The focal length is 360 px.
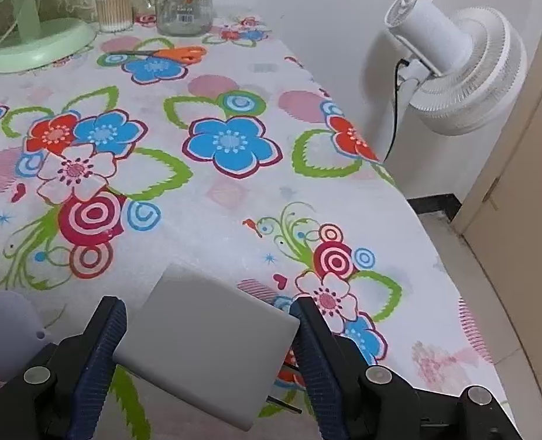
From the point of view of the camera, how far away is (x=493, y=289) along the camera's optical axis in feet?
3.76

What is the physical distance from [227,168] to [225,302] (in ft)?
0.60

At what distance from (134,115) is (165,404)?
256 mm

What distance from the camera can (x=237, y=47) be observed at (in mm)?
436

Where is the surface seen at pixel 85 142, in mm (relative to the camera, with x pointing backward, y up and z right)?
(-277, 68, -158)

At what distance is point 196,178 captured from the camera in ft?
0.86

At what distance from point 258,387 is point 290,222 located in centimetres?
15.9

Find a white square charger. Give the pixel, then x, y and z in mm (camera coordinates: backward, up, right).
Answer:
(210, 354), at (-96, -38, -16)

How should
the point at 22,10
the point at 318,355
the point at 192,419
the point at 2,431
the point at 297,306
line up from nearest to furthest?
1. the point at 2,431
2. the point at 318,355
3. the point at 297,306
4. the point at 192,419
5. the point at 22,10

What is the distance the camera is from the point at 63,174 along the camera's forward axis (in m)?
0.25

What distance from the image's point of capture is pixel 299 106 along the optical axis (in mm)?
350

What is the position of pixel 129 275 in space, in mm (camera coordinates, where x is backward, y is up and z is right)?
(-201, -33, -83)

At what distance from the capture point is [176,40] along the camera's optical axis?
0.44 metres

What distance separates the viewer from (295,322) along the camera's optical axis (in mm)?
107

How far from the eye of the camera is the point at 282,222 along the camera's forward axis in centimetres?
24.4

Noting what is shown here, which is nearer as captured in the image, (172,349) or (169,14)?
(172,349)

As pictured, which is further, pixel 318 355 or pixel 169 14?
pixel 169 14

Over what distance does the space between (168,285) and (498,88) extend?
2.027 ft
